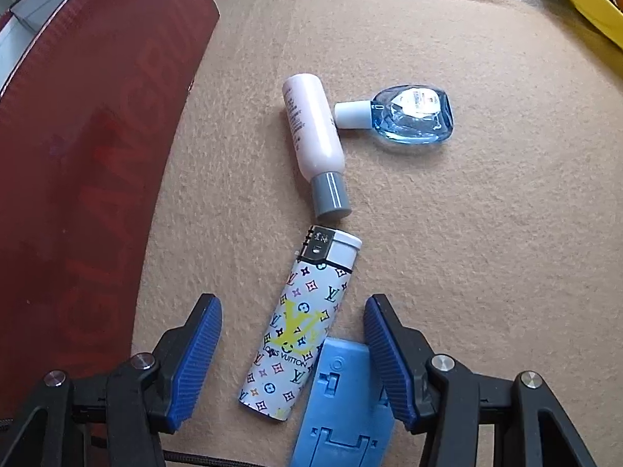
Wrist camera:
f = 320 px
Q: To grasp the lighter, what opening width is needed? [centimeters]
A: 2.3
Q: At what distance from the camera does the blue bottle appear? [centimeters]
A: 13.2
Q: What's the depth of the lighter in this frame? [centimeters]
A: 12.2
